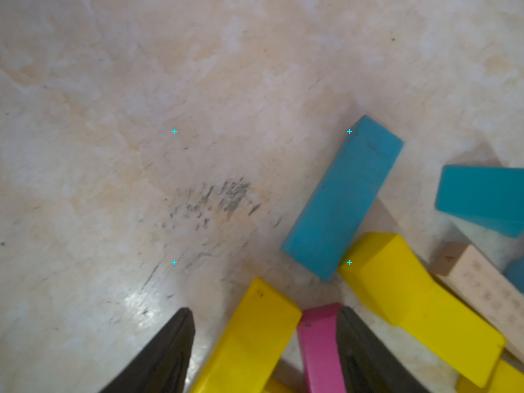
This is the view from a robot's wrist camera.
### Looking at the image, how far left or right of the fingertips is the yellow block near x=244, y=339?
left by 1.0 cm

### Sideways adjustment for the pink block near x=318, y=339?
right by 2.8 cm

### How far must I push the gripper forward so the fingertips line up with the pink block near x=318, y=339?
0.8 cm

